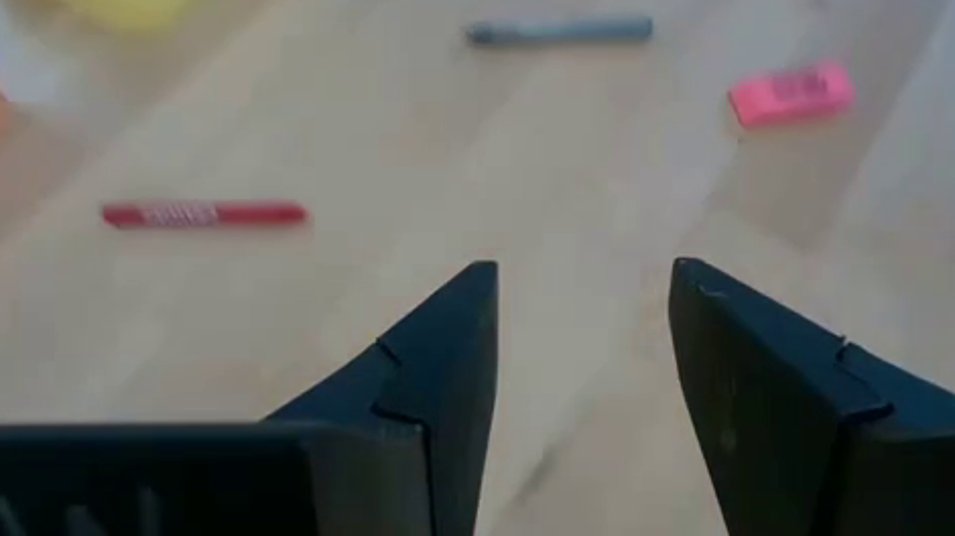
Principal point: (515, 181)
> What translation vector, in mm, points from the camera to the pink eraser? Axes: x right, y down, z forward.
(124, -39, 289)
